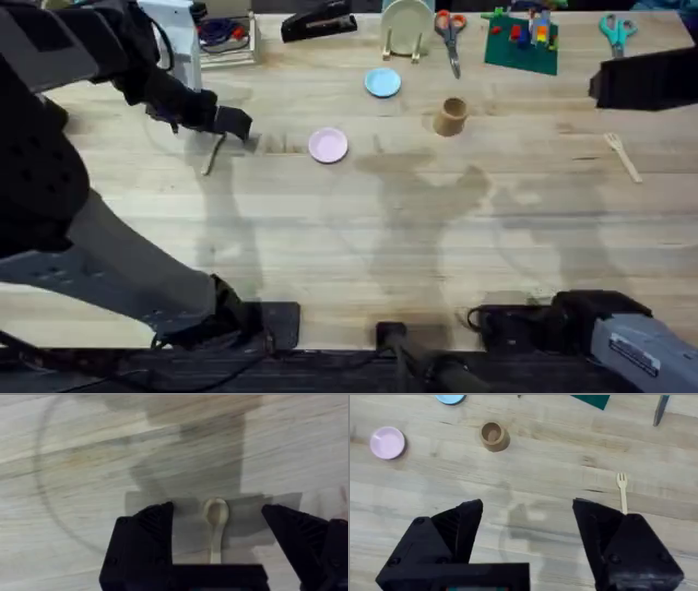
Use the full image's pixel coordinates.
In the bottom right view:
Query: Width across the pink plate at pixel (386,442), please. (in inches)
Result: About 3.4in, judging by the image.
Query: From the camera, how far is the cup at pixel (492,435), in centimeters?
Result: Roughly 46.7cm from the viewpoint.
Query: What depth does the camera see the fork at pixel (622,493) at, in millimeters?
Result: I'd say 492mm.
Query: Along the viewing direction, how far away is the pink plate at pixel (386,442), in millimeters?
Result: The camera is 478mm from the pink plate at pixel (386,442).
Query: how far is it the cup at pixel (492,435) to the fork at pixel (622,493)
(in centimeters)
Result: About 34.5cm, straight-line.
